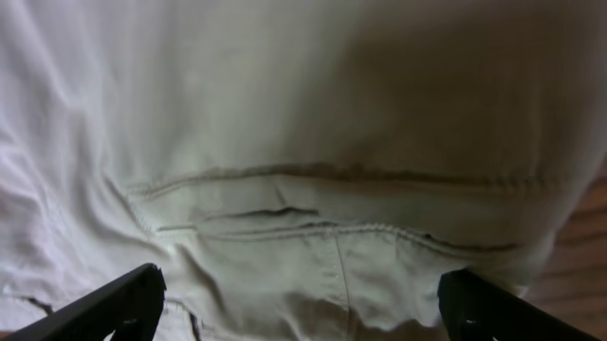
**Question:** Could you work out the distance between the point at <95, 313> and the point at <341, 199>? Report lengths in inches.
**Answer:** 3 inches

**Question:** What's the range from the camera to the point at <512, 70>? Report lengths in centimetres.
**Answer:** 8 centimetres

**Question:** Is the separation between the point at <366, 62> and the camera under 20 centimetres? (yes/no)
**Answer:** yes

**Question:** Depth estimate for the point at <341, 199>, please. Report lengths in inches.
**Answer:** 4 inches

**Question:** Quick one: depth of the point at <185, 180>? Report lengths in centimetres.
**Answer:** 11 centimetres

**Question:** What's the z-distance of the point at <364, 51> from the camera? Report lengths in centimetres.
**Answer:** 8 centimetres

